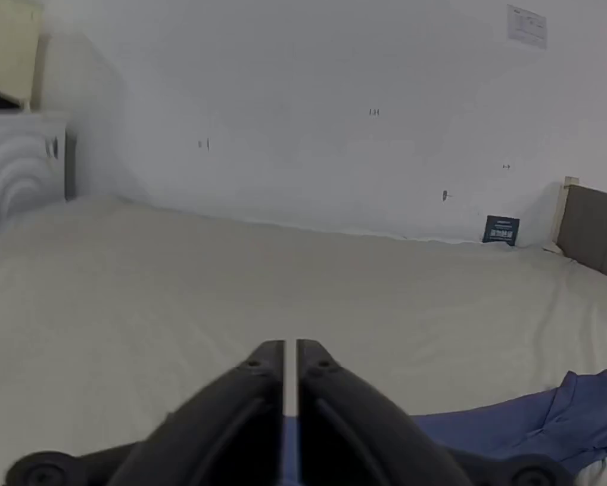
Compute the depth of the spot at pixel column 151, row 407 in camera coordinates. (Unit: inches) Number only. 14.4
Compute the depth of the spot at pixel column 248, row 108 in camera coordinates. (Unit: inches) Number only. 47.5
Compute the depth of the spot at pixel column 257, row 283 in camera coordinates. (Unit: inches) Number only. 28.9
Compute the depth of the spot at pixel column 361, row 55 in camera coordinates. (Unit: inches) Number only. 44.7
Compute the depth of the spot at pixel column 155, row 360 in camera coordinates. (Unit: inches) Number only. 17.5
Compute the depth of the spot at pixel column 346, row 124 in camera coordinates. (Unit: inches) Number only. 47.9
